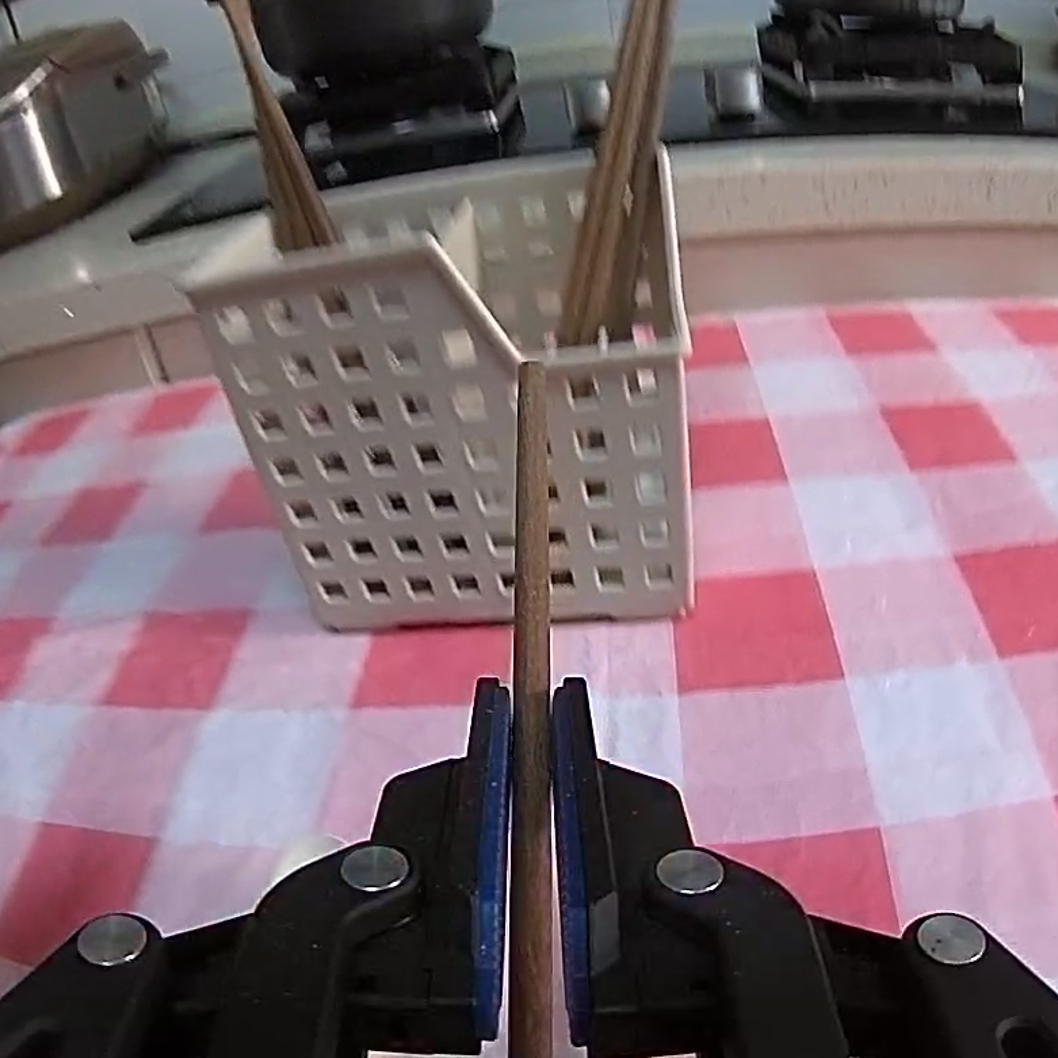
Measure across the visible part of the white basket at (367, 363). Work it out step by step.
Real size ≈ 16.1 cm
Opposite edges: (429, 174), (453, 622)
Size in pixels = √((453 − 429)² + (622 − 174)²) = 449 px
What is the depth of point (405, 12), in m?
0.597
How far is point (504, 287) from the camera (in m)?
0.301
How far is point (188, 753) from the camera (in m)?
0.272
